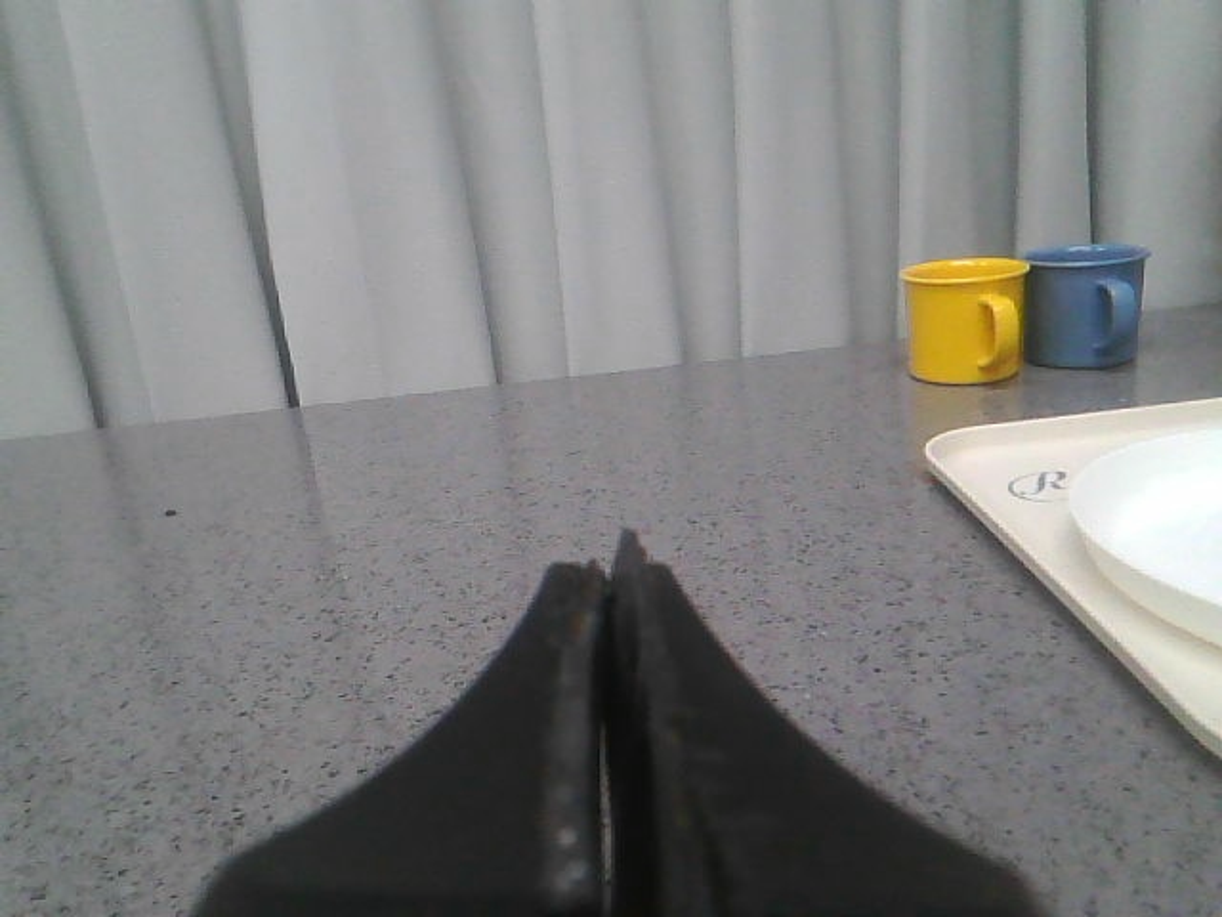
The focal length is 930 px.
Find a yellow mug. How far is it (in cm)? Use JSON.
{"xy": [965, 300], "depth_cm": 57.2}
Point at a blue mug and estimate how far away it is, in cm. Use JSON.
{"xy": [1083, 287], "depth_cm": 58.3}
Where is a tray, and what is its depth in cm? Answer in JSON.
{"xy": [1012, 472], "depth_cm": 44.0}
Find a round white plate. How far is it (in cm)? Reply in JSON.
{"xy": [1148, 497], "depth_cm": 38.3}
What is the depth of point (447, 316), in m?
0.71
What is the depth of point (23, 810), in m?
0.28
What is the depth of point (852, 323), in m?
0.73
